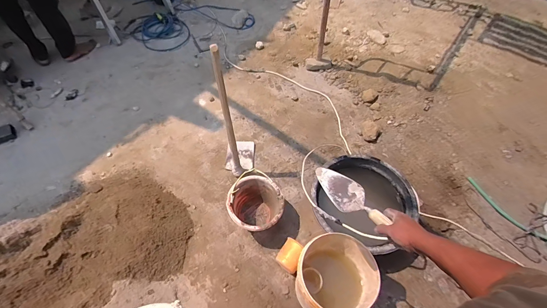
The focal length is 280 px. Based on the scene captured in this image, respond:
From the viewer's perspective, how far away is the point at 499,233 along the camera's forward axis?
54.19 inches

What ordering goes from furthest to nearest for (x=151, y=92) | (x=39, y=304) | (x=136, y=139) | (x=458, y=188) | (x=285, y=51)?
(x=285, y=51) > (x=151, y=92) > (x=136, y=139) > (x=458, y=188) > (x=39, y=304)

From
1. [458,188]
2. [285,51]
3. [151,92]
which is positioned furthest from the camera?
[285,51]

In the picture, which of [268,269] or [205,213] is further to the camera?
[205,213]

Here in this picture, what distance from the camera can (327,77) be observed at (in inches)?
83.65

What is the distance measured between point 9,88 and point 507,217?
3229 millimetres

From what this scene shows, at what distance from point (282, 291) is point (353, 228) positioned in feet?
1.513

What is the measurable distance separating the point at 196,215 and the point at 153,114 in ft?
2.850

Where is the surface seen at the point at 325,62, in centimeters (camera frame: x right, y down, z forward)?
(40.3, -70.9, 214.4)

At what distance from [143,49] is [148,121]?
0.781 metres

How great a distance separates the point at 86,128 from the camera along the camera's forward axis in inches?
71.03

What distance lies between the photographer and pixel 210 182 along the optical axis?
5.378 ft

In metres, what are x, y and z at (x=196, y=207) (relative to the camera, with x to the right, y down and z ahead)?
(-0.434, 0.301, 1.544)

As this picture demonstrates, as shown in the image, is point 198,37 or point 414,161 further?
point 198,37

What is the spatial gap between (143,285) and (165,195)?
485 millimetres

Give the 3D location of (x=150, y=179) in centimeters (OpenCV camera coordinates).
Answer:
(-72.8, 15.3, 163.5)

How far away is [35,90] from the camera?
2.005 m

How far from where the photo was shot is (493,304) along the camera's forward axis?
259 mm

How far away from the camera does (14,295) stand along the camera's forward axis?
1.147 meters

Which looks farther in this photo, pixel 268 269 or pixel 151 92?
pixel 151 92

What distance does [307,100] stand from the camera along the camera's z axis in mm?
1986

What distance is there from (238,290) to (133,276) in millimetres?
485

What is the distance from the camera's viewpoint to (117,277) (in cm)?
122.2
